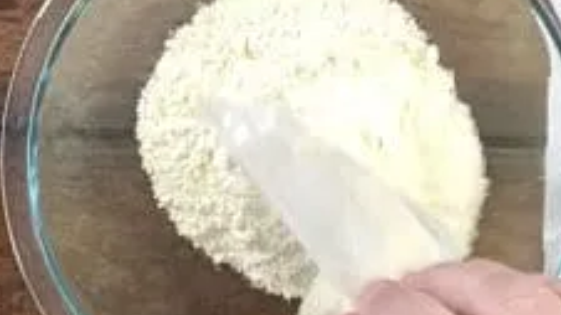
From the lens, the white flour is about 115 cm away.
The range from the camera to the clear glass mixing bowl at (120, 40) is 120 cm.
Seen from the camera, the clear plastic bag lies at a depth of 108 cm.
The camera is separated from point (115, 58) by 121 cm.
